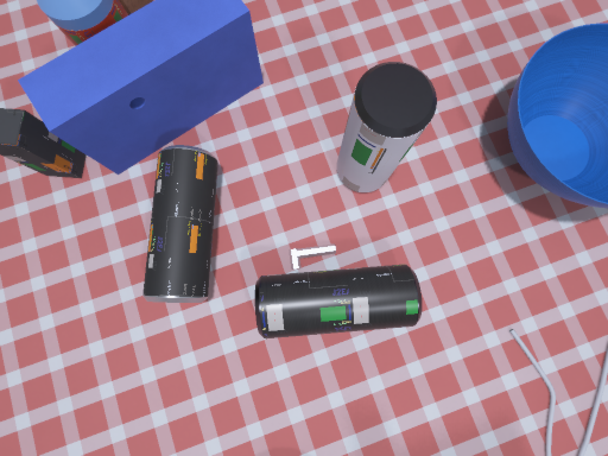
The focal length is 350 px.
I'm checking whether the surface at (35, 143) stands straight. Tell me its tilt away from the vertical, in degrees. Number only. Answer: 0
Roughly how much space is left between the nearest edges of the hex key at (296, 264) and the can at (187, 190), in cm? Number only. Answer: 7.1
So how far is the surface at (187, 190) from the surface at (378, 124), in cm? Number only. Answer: 16.7
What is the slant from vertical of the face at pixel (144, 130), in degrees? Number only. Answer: 0
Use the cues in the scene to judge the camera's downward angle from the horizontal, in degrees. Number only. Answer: 80
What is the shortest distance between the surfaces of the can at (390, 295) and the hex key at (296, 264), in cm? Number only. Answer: 1.0
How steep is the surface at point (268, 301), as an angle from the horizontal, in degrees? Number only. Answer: 11
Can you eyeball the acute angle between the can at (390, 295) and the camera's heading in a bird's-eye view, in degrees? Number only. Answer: 86
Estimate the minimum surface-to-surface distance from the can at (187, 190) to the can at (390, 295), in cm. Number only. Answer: 4.3
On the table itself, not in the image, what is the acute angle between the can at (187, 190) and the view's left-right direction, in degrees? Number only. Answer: 88
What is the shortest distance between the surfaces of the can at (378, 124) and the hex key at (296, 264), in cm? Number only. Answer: 5.6
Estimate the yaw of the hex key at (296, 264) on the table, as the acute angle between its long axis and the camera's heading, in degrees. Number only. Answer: 82
